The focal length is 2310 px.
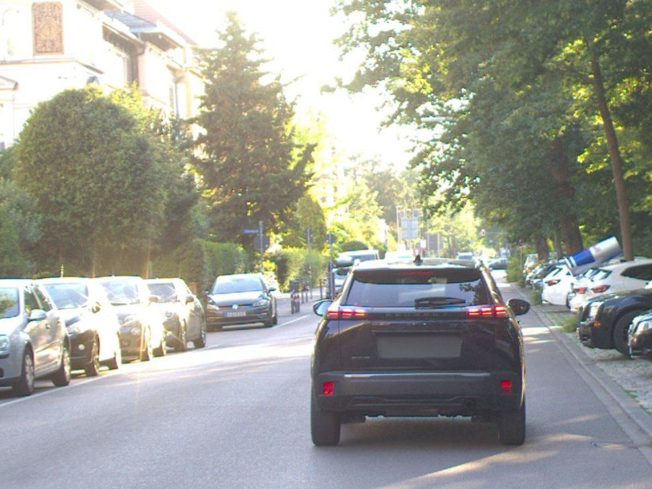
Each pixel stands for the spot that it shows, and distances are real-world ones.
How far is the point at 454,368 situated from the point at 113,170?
45482mm

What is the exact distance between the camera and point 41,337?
28.7 m

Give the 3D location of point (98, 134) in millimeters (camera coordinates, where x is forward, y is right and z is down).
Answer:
(62967, -6211, -2977)

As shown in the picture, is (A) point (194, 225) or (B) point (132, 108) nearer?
(B) point (132, 108)

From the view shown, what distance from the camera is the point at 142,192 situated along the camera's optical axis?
6315cm

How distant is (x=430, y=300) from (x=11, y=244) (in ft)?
133

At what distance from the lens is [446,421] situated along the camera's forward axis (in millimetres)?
18458

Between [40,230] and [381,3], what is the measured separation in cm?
2298

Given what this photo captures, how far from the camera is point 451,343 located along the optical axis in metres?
17.9

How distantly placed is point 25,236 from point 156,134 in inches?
256

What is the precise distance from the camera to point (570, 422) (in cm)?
2189

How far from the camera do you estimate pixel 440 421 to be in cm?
1840

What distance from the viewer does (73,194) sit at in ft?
206

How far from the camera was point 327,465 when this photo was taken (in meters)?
17.6

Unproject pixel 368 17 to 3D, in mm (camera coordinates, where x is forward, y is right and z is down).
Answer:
(79926, 1476, -7778)

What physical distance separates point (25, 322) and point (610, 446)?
11675 mm

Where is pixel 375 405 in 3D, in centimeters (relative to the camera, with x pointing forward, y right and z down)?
(1791, 38, 124)

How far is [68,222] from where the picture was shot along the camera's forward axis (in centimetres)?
6318

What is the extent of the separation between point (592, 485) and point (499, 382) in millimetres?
2078

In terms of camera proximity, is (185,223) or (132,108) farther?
(185,223)
